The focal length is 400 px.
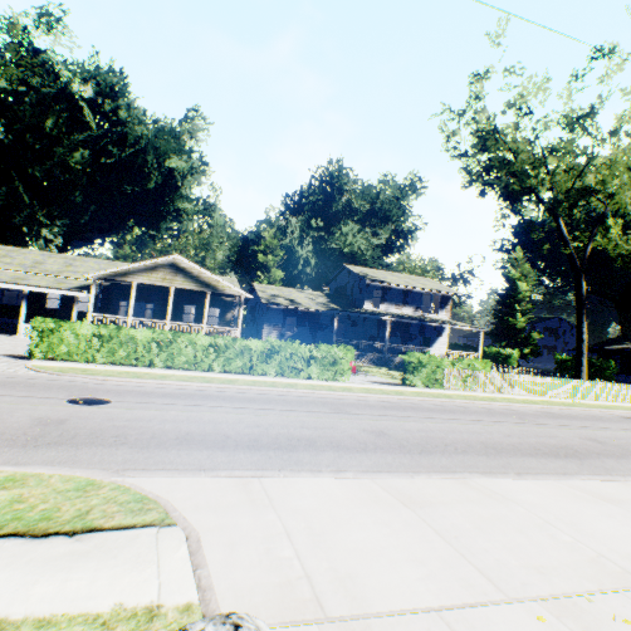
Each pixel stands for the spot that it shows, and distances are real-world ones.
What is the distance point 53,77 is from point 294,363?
5184cm

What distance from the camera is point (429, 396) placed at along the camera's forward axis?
19.3 m

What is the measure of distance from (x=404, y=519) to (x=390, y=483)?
1.50 m

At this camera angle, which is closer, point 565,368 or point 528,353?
point 565,368

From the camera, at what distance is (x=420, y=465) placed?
8812 millimetres

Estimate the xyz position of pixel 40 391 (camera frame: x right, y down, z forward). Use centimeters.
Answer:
(-792, 217, 1123)

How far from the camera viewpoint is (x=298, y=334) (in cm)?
3859

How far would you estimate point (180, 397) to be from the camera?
12.8 metres

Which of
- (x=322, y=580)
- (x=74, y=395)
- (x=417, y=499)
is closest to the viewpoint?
(x=322, y=580)

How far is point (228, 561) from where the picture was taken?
4.44 meters

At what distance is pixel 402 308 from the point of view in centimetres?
4241

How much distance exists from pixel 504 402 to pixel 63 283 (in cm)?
2834

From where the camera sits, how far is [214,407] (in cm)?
1190

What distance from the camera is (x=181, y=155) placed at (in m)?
53.4

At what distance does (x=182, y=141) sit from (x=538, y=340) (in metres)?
71.8

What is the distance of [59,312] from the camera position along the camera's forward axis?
2958 centimetres

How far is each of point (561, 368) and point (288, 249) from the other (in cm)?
3798

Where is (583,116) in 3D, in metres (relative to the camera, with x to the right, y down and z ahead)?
(15.22, -11.41, 23.40)

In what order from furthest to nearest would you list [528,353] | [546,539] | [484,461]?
[528,353] > [484,461] > [546,539]

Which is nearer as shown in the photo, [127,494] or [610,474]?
[127,494]

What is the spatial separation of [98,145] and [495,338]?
208ft

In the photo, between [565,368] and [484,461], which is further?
[565,368]

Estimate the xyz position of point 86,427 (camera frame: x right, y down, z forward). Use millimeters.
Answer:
(-4949, 2404, 8480)
